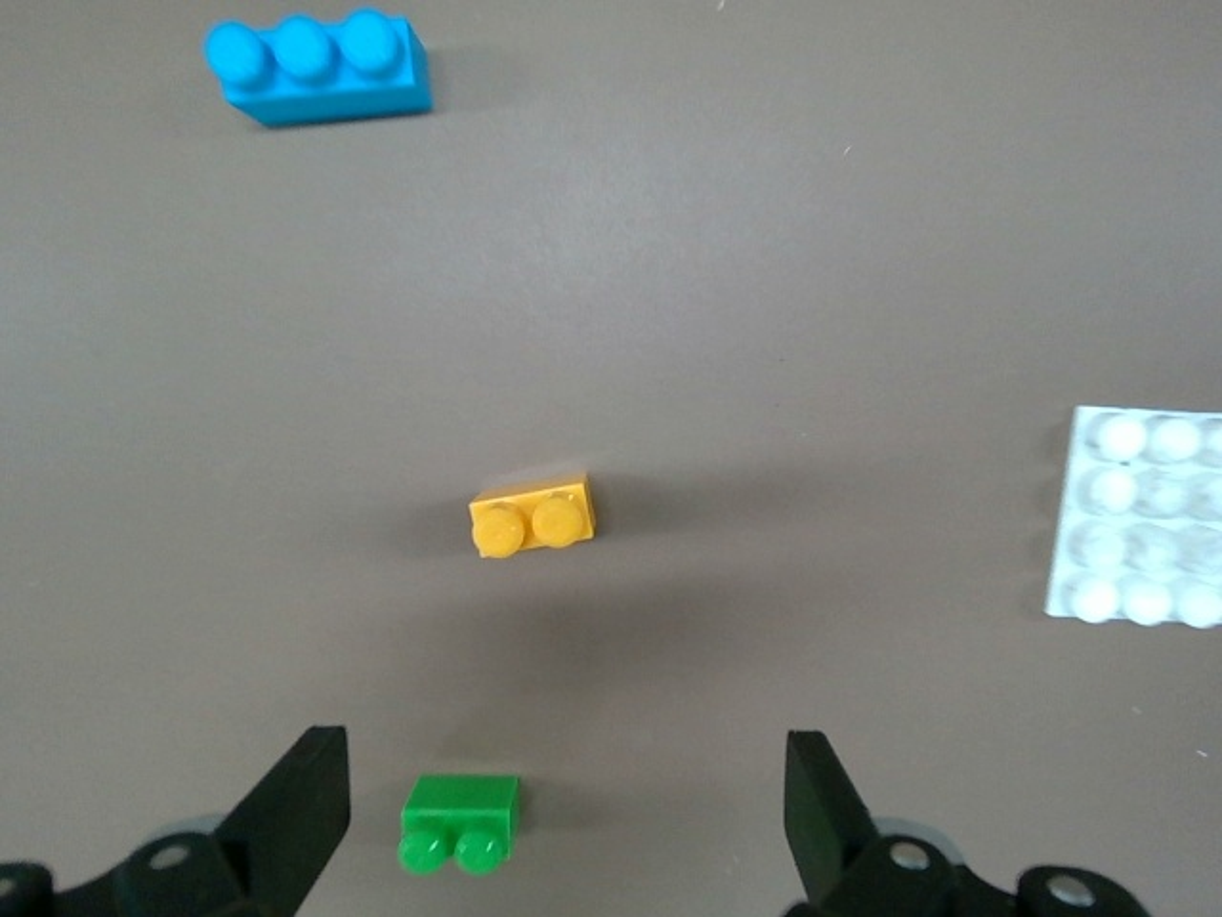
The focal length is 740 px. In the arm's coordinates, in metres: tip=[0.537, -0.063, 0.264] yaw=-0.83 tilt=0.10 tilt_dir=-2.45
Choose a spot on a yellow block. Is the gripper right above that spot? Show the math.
Yellow block: pixel (545, 514)
Spot straight below the gripper: (601, 487)
Error right in the picture: about -0.028 m
Error up in the picture: about -0.004 m
Picture right, in the arm's axes = (cos(yaw), sin(yaw)) = (cos(-0.83), sin(-0.83)) = (0.675, -0.738)
Picture up, in the arm's axes = (-sin(yaw), cos(yaw)) = (0.738, 0.675)
Move = error right * picture right + error up * picture up = -0.028 * (0.675, -0.738) + (-0.004) * (0.738, 0.675) = (-0.022, 0.018) m
Target = tip + move = (0.537, -0.063) + (-0.022, 0.018) = (0.515, -0.045) m
Distance to move = sqrt((-0.022)^2 + 0.018^2) = 0.028 m
Lined up (within 0.02 m)? 0.028 >= 0.02, so no
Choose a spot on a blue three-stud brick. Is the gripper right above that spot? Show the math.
Blue three-stud brick: pixel (302, 71)
Spot straight below the gripper: (601, 487)
Error right in the picture: about -0.137 m
Error up in the picture: about 0.215 m
Picture right, in the arm's axes = (cos(yaw), sin(yaw)) = (cos(-0.83), sin(-0.83)) = (0.675, -0.738)
Picture up, in the arm's axes = (-sin(yaw), cos(yaw)) = (0.738, 0.675)
Move = error right * picture right + error up * picture up = -0.137 * (0.675, -0.738) + 0.215 * (0.738, 0.675) = (0.066, 0.246) m
Target = tip + move = (0.537, -0.063) + (0.066, 0.246) = (0.603, 0.183) m
Distance to move = sqrt(0.066^2 + 0.246^2) = 0.255 m
Lined up (within 0.02 m)? 0.255 >= 0.02, so no
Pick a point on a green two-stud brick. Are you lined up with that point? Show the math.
Green two-stud brick: pixel (461, 816)
Spot straight below the gripper: (601, 487)
Error right in the picture: about -0.085 m
Error up in the picture: about -0.186 m
Picture right, in the arm's axes = (cos(yaw), sin(yaw)) = (cos(-0.83), sin(-0.83)) = (0.675, -0.738)
Picture up, in the arm's axes = (-sin(yaw), cos(yaw)) = (0.738, 0.675)
Move = error right * picture right + error up * picture up = -0.085 * (0.675, -0.738) + (-0.186) * (0.738, 0.675) = (-0.195, -0.063) m
Target = tip + move = (0.537, -0.063) + (-0.195, -0.063) = (0.342, -0.126) m
Distance to move = sqrt((-0.195)^2 + (-0.063)^2) = 0.205 m
Lined up (within 0.02 m)? 0.205 >= 0.02, so no
